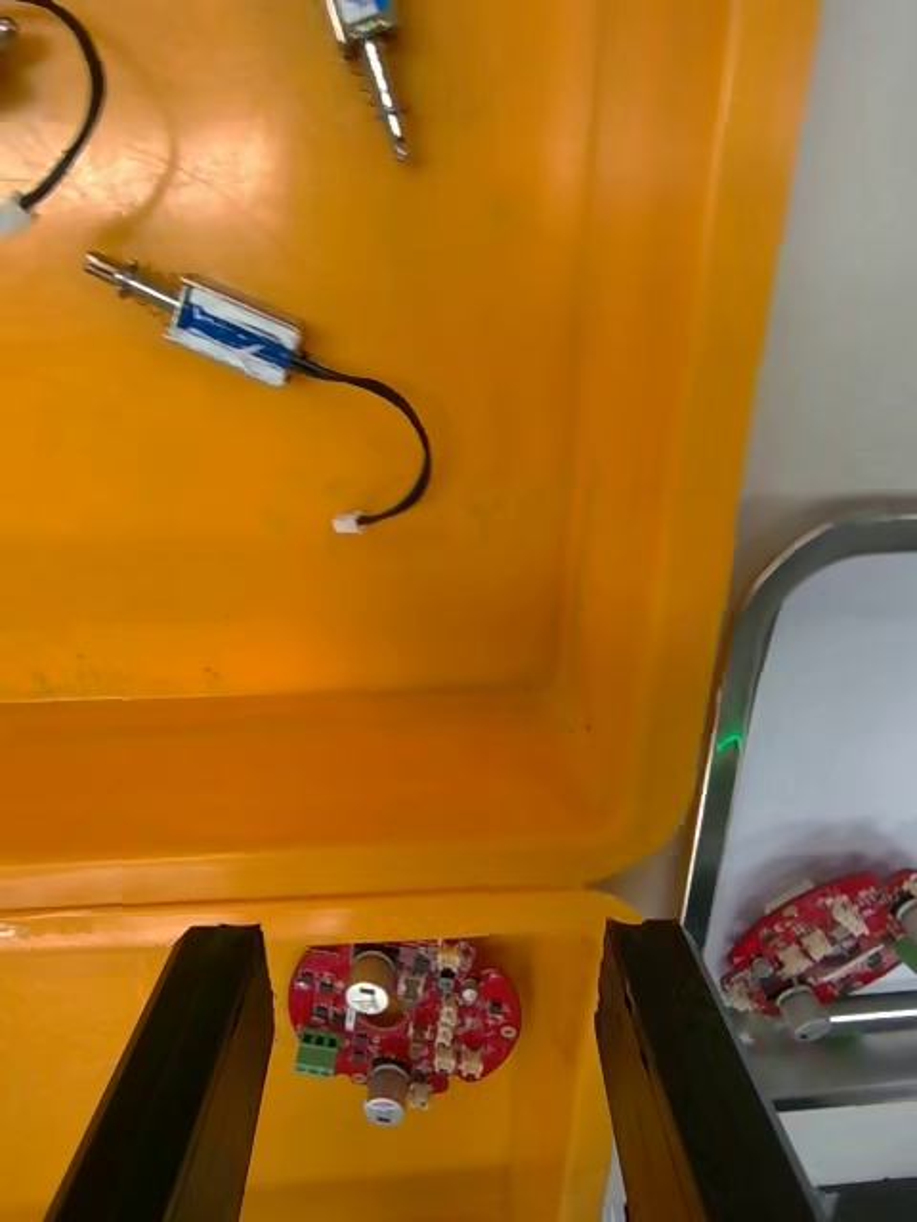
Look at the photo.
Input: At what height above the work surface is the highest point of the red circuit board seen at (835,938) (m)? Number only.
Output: 0.021
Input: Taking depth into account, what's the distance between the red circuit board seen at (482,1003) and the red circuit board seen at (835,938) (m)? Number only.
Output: 0.136
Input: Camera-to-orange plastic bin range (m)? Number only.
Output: 0.235
